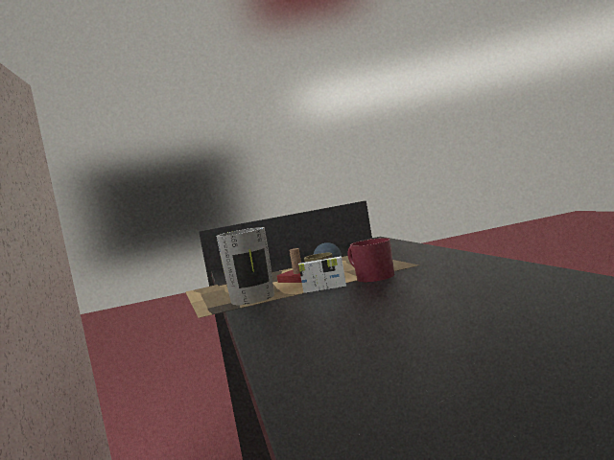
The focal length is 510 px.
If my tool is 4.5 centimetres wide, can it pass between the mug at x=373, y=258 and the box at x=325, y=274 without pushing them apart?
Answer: no
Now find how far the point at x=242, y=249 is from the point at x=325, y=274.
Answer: 15.2 centimetres
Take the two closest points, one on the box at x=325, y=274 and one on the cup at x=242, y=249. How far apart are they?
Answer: 5.3 centimetres
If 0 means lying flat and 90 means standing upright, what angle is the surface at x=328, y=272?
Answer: 90°
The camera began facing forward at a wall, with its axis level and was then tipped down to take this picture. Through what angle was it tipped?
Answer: 5°
